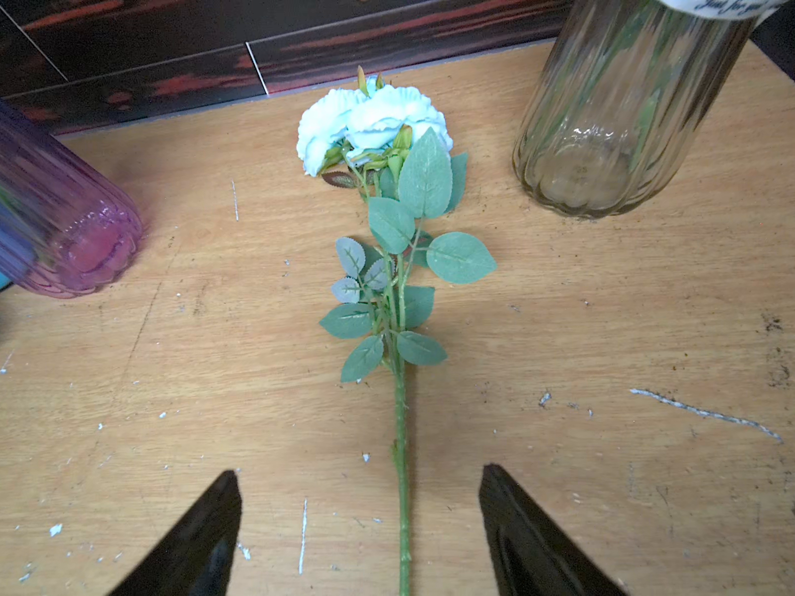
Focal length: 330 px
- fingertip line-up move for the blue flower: Right by 0 inches / up by 3 inches
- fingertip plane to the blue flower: 8 inches
